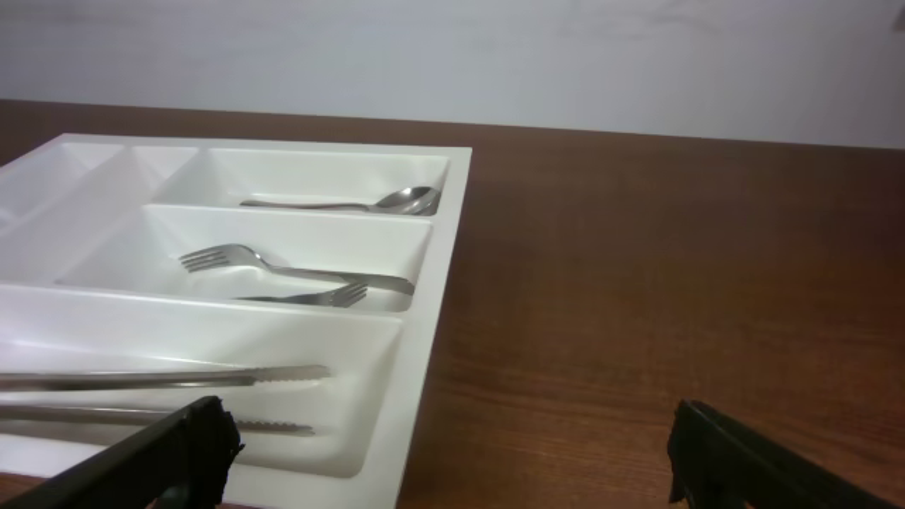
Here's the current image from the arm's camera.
How distant is the utensil at (231, 255) from the gripper fingertips? Tell me briefly.
About 349 millimeters.
Please report the distance between the fingertips and the tray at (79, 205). Tell me briefly.
Roughly 445 millimeters.
